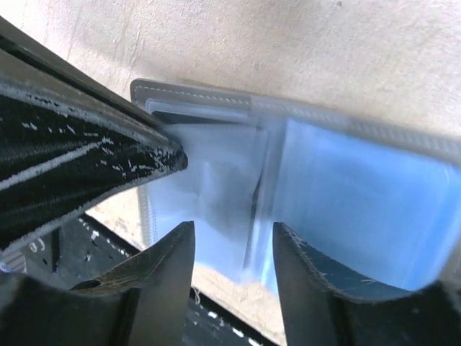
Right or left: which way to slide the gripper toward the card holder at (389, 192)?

In this image, the card holder at (389, 192) sits on the gripper's right.

